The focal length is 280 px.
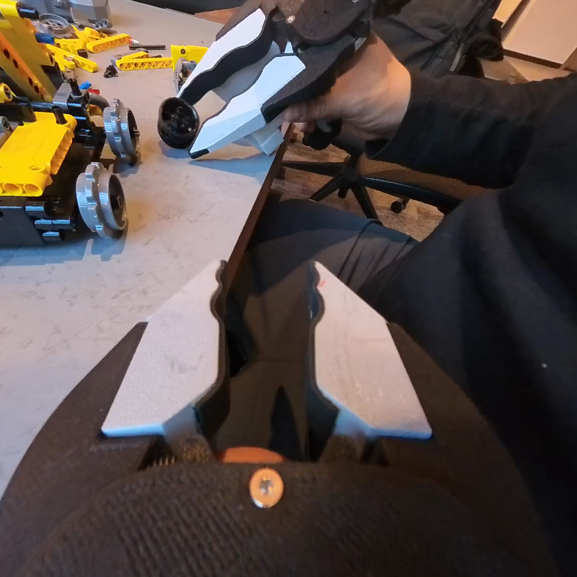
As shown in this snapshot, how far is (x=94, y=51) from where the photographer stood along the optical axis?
322 millimetres

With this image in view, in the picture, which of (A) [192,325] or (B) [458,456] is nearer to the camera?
(B) [458,456]

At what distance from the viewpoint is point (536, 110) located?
0.265 meters

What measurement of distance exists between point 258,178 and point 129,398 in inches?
7.88

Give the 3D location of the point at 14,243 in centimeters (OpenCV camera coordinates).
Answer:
(-14.3, -2.3, 13.7)

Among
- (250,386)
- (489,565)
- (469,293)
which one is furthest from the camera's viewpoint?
(250,386)

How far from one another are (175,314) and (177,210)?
0.119m

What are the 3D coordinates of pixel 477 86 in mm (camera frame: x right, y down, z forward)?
(167, -180, 268)

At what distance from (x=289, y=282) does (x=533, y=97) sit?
0.270 meters

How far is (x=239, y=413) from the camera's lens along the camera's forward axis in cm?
17.9

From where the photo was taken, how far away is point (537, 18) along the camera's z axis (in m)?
4.000

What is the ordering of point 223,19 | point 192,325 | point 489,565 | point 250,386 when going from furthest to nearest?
1. point 223,19
2. point 250,386
3. point 192,325
4. point 489,565

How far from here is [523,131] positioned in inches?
10.66

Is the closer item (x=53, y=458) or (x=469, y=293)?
(x=53, y=458)

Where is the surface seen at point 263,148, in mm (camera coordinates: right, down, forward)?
(-23, -122, 247)

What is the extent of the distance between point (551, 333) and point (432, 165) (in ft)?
0.761

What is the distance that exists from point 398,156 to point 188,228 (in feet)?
0.753

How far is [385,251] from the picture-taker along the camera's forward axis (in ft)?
1.081

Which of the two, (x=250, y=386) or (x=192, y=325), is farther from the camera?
(x=250, y=386)

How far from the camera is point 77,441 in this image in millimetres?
57

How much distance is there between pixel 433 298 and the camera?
184mm

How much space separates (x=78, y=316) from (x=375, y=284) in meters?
0.220

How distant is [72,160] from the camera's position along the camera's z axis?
0.534 ft
